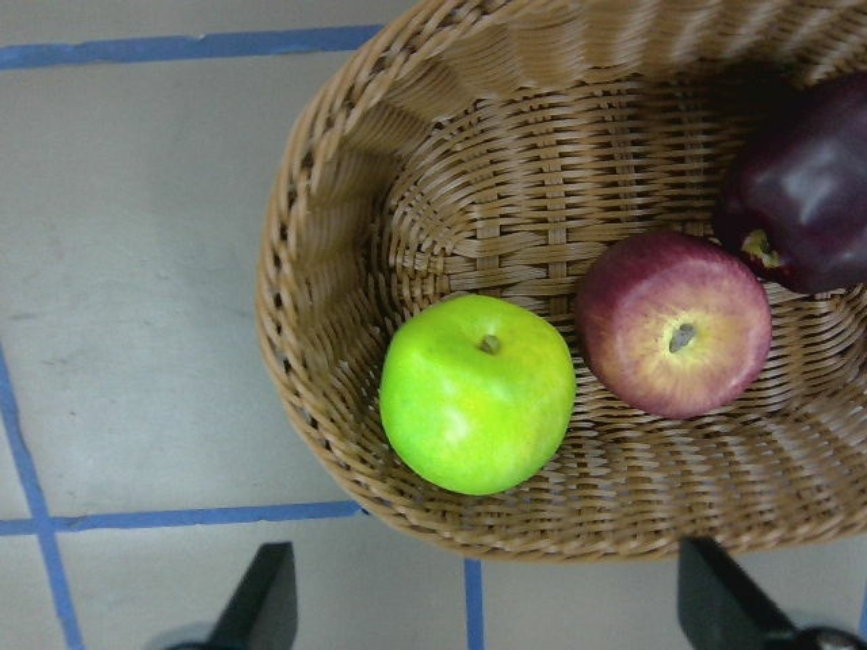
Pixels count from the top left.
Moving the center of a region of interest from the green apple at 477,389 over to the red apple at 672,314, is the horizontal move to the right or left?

right

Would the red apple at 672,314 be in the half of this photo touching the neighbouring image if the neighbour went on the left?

no

